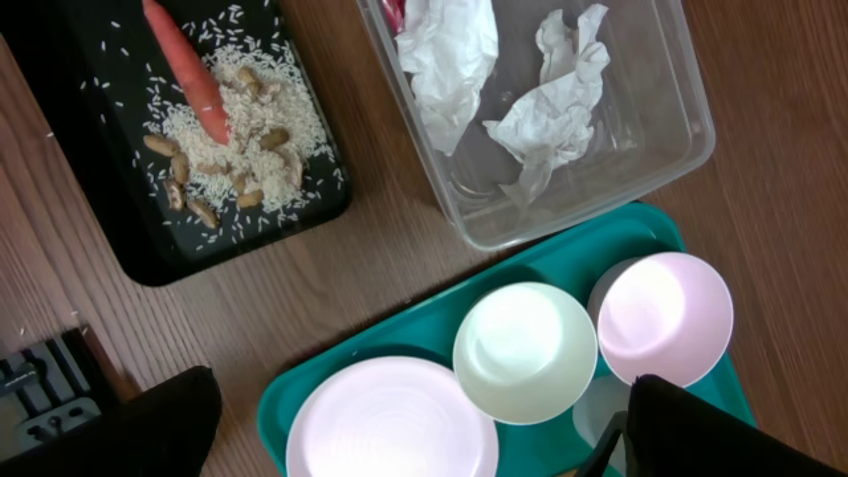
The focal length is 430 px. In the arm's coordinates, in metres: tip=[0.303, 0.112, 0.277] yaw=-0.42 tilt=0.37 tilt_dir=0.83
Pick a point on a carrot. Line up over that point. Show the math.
Carrot: pixel (195, 80)
Spot straight below the gripper: (385, 242)
Gap right in the image ≈ -0.143 m
Gap up in the image ≈ 0.127 m
Image right, in the arm's axes = (cos(yaw), sin(yaw)) = (cos(-0.42), sin(-0.42)) = (0.913, -0.408)
Image up, in the arm's axes = (-sin(yaw), cos(yaw)) = (0.408, 0.913)
Move = gap right × image right + gap up × image up = -0.143 × (0.913, -0.408) + 0.127 × (0.408, 0.913) = (-0.079, 0.174) m
New position = tip + move = (0.303, 0.112) + (-0.079, 0.174) = (0.224, 0.286) m
Length of the move = √((-0.079)² + 0.174²) = 0.191 m
Lined up to begin with (within 0.02 m)? 0.191 ≥ 0.02, so no
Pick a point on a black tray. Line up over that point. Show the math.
Black tray: pixel (54, 31)
Spot straight below the gripper: (385, 242)
Gap right in the image ≈ -0.253 m
Gap up in the image ≈ 0.165 m
Image right, in the arm's axes = (cos(yaw), sin(yaw)) = (cos(-0.42), sin(-0.42)) = (0.913, -0.408)
Image up, in the arm's axes = (-sin(yaw), cos(yaw)) = (0.408, 0.913)
Move = gap right × image right + gap up × image up = -0.253 × (0.913, -0.408) + 0.165 × (0.408, 0.913) = (-0.164, 0.254) m
New position = tip + move = (0.303, 0.112) + (-0.164, 0.254) = (0.139, 0.366) m
Length of the move = √((-0.164)² + 0.254²) = 0.302 m
Lined up to begin with (within 0.02 m)? 0.302 ≥ 0.02, so no
